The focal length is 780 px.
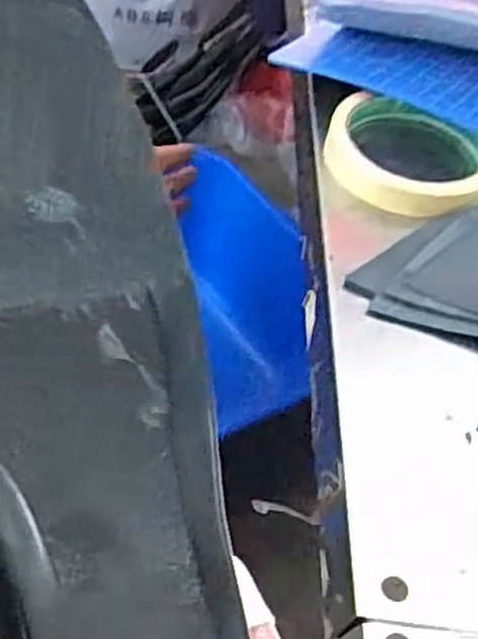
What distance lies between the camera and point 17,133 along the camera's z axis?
0.570 feet

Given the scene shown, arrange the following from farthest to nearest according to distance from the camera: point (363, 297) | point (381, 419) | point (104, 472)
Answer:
point (363, 297)
point (381, 419)
point (104, 472)

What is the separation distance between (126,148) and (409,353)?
22.5cm

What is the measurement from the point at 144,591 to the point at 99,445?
0.115 feet

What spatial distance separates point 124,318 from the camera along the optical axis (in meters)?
0.19

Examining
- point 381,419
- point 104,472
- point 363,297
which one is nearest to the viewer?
point 104,472

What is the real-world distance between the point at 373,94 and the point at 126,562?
1.193ft

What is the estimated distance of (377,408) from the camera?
0.36 m

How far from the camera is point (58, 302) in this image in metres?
0.18

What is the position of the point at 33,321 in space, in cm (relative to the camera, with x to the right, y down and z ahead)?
(-4.8, 0.1, 17.9)

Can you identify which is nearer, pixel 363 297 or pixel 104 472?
pixel 104 472

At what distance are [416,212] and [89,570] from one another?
31.5cm

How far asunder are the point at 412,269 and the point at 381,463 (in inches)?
4.22

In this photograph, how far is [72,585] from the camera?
163 millimetres

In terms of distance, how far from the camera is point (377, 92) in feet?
1.55

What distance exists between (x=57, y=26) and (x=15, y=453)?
0.09 meters

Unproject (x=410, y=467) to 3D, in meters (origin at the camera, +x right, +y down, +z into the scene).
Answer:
(0.071, 0.064, 0.337)

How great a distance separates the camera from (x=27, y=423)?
0.17 meters

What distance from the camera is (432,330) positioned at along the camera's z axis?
38.5cm

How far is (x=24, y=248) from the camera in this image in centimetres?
17.7

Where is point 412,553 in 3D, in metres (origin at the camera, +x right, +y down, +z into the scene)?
(0.067, 0.093, 0.310)
